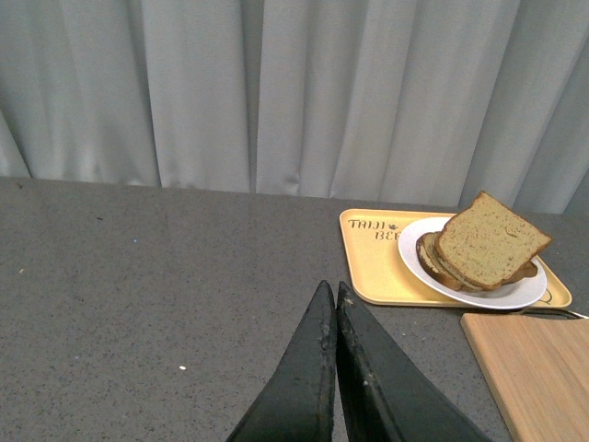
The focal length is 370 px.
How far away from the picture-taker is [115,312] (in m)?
0.45

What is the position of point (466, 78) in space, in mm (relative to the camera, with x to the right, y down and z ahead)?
(275, -236, 583)

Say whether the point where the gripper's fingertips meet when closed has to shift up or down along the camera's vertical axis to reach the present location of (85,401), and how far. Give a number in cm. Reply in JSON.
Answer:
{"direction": "down", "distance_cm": 15.2}

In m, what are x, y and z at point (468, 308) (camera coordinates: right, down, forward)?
(0.238, 0.111, 0.498)

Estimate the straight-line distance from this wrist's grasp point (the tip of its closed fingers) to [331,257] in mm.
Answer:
470

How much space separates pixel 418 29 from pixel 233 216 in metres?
0.42

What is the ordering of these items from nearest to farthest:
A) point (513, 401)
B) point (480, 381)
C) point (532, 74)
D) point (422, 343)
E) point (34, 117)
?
point (513, 401) < point (480, 381) < point (422, 343) < point (532, 74) < point (34, 117)

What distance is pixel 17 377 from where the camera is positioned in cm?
37.2

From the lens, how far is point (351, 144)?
64.5cm

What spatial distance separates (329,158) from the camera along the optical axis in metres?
0.68

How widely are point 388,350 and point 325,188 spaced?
25.59 inches

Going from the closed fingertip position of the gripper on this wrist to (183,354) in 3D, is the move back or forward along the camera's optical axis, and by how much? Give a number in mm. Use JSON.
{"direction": "forward", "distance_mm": 305}

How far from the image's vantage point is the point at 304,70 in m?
0.58

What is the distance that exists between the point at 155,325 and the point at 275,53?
0.42m

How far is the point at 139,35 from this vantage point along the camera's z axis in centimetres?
57.4

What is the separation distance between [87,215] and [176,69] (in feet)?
0.94

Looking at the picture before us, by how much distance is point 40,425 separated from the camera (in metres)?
0.33

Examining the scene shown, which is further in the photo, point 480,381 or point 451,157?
point 451,157

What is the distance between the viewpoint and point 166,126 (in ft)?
2.13

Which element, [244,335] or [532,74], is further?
[532,74]

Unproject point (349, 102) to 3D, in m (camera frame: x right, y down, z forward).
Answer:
(0.092, -0.205, 0.610)

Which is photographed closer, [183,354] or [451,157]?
[183,354]

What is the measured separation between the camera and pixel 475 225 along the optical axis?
0.53 meters

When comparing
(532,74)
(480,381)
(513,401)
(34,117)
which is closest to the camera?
(513,401)

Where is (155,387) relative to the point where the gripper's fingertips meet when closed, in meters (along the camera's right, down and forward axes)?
(-0.151, 0.145, 0.269)

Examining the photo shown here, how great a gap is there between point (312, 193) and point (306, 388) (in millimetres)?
667

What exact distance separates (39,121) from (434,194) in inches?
29.52
